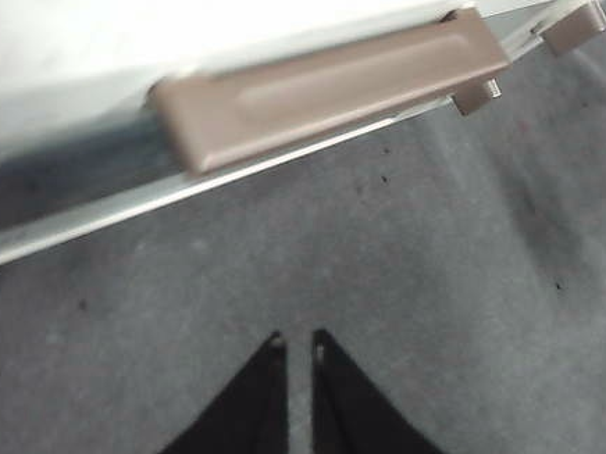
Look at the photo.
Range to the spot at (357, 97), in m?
About 0.197 m.
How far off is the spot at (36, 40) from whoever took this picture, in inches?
About 5.7 in.
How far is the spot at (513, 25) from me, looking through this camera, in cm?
About 30.5 cm.
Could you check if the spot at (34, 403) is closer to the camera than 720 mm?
Yes.
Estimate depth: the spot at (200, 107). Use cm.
About 17.3 cm.
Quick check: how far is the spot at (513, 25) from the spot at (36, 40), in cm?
About 23.6 cm.
